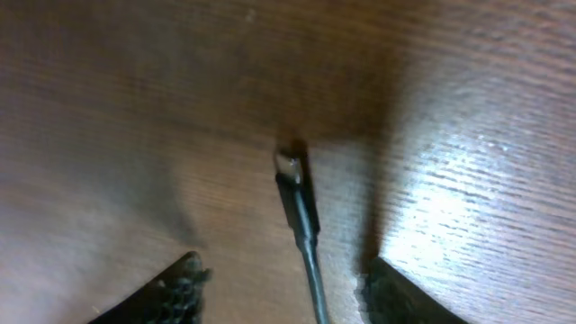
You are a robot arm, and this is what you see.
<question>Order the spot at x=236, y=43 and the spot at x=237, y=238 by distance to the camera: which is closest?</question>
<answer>The spot at x=236, y=43.</answer>
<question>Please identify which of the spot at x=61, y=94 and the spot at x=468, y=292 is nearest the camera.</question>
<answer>The spot at x=61, y=94.</answer>
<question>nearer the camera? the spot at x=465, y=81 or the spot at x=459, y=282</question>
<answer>The spot at x=465, y=81.</answer>
